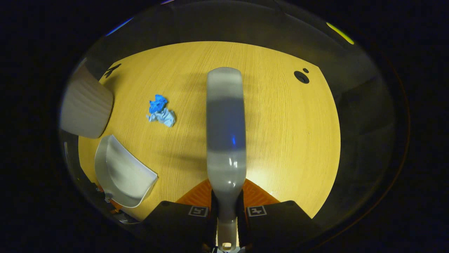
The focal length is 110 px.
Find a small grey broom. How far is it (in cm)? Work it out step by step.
Pixel: (225, 126)
Edge pixels: (207, 160), (246, 159)
Size in pixels = √((246 − 207)² + (160 − 159)²) = 39 px
Actual size ≈ 3.5 cm
Distance from the camera = focal length × actual size ÷ size in pixels = 110 × 3.5 ÷ 39 = 9.9 cm
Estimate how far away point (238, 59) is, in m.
0.261
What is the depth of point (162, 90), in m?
0.233
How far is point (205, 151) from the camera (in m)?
0.197
